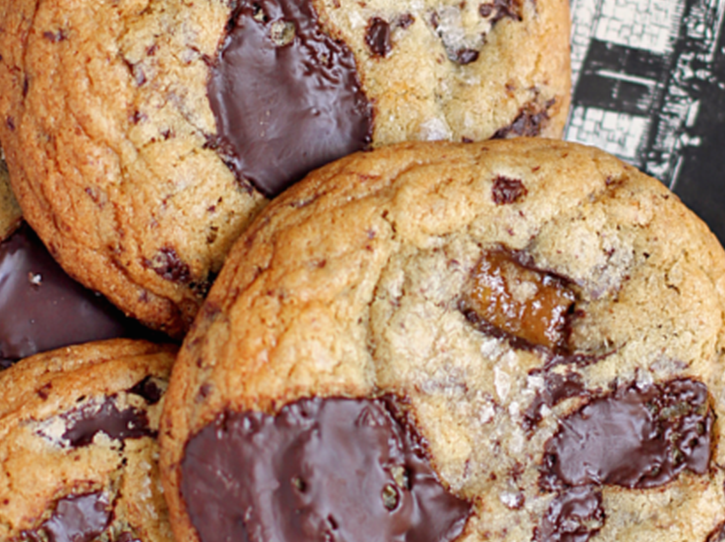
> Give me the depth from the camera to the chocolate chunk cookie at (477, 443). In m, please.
0.323 m
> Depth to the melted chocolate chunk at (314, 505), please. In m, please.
0.312 m
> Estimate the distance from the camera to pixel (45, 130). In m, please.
0.337 m
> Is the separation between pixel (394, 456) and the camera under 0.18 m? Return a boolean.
false
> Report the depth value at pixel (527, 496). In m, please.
0.324 m
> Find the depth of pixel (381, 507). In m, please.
0.316 m
